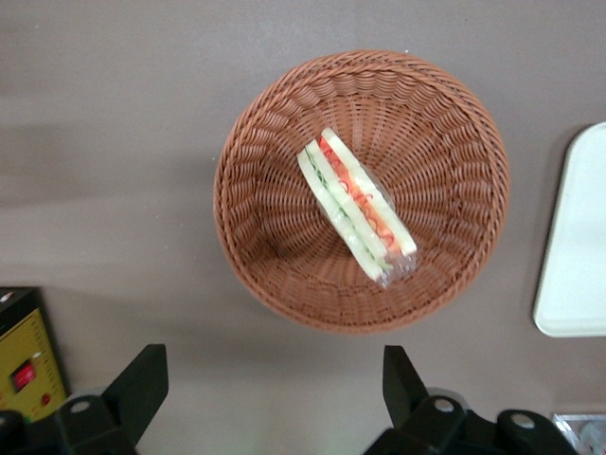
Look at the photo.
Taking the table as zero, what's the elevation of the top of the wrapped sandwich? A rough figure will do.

It reaches 131 mm.

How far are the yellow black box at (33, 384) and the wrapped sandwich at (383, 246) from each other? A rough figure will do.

I'd say 456 mm.

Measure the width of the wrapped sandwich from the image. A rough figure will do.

Best guess: 52 mm.

